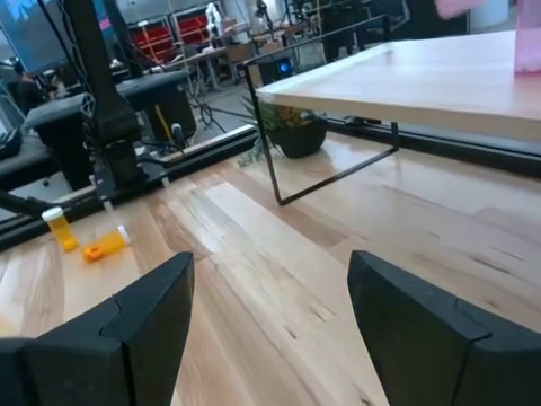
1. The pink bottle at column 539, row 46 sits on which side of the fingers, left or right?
Right.
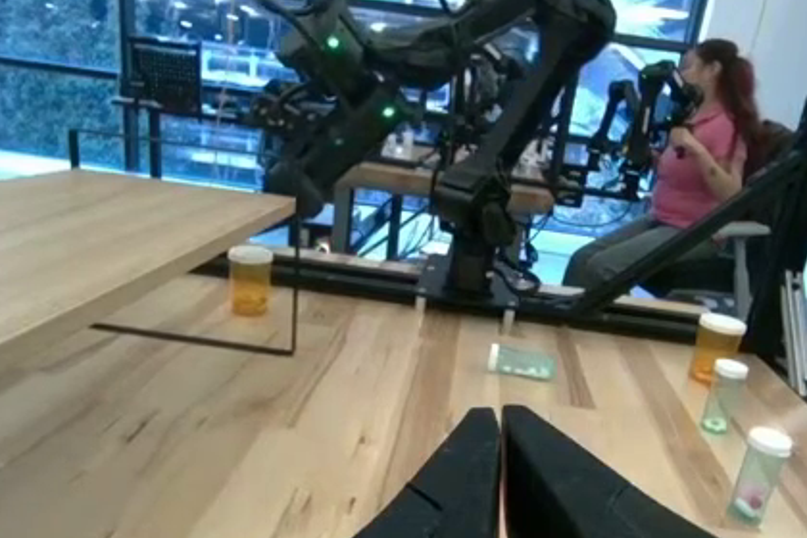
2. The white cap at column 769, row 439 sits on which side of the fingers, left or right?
Right.
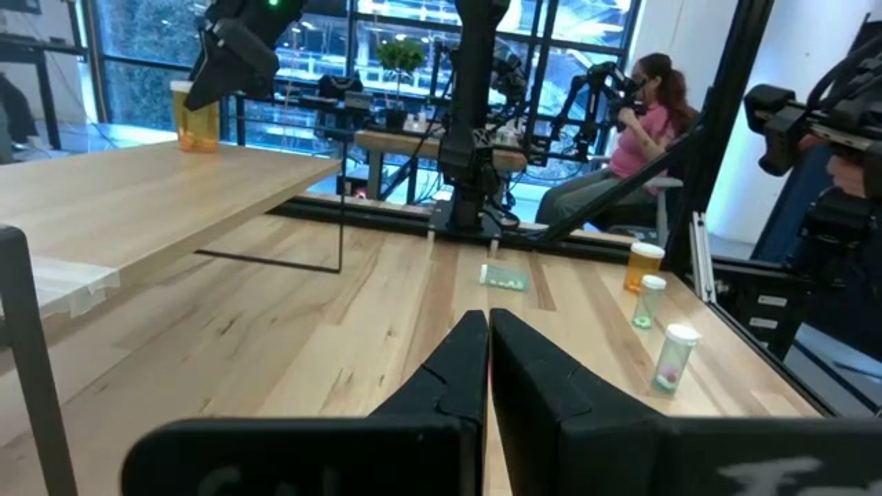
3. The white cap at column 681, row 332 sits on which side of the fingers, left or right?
Right.
